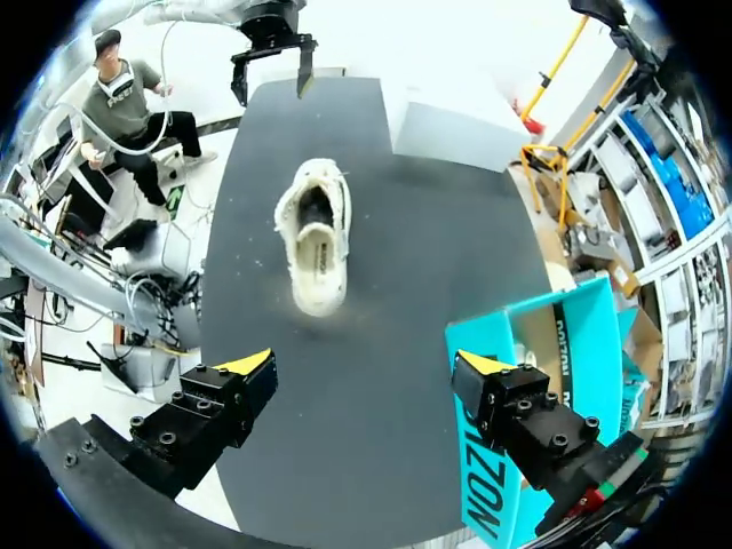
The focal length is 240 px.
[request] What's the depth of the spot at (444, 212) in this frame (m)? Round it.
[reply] 0.44 meters
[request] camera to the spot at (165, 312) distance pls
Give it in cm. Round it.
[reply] 81 centimeters
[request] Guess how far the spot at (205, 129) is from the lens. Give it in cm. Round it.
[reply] 137 centimeters
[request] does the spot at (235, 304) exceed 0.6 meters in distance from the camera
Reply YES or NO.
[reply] NO
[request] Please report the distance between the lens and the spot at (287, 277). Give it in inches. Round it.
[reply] 14 inches
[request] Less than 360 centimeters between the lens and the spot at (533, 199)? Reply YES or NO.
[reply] YES
